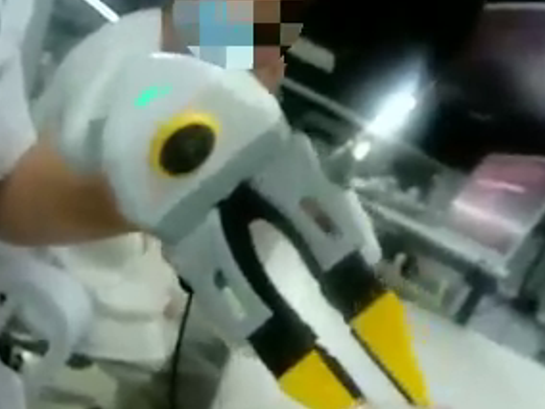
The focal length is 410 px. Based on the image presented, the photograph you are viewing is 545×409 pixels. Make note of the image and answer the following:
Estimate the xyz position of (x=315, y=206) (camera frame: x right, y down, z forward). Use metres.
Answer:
(0.018, 0.001, 0.171)

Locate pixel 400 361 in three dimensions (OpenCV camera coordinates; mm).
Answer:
(49, 62, 145)

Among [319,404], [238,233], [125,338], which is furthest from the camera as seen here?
[125,338]

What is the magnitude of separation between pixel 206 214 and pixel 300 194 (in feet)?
0.144

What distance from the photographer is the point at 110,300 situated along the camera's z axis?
23.86 inches

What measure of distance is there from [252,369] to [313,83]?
4856 millimetres

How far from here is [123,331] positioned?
614mm

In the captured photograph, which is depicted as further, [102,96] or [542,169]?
[542,169]

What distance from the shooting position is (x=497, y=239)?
2.134 feet

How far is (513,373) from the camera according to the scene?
20.30 inches

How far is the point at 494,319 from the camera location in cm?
217.3

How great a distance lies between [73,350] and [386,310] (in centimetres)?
35.1

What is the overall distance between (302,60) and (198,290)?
4966 millimetres

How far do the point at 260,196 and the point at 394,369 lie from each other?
0.305 ft

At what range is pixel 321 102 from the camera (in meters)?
4.816

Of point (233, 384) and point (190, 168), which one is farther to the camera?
point (233, 384)

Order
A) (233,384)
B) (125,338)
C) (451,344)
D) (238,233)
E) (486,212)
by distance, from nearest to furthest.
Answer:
(238,233) → (233,384) → (451,344) → (125,338) → (486,212)

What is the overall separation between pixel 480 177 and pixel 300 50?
429.8 centimetres

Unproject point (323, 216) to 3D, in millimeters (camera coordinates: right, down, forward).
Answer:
(21, 5, 170)

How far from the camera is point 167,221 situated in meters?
0.172

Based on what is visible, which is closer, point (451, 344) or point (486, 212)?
point (451, 344)

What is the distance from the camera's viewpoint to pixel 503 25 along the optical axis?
32.68 inches

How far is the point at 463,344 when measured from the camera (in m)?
0.571
